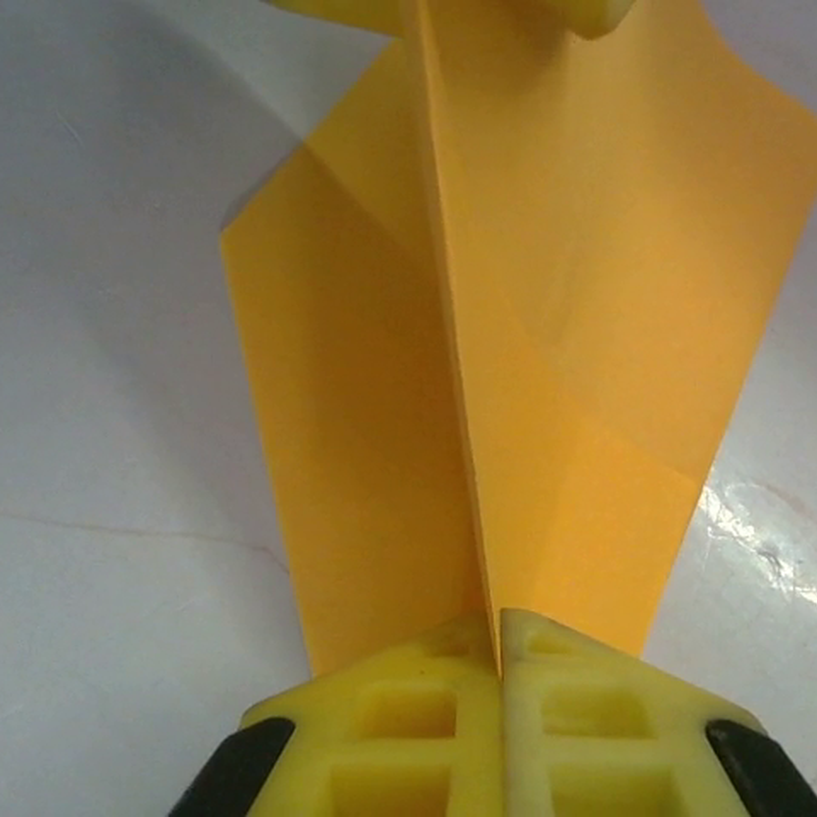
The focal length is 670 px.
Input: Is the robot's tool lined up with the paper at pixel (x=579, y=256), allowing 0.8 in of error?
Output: no
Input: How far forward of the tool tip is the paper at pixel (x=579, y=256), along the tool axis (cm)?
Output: ~6.1 cm
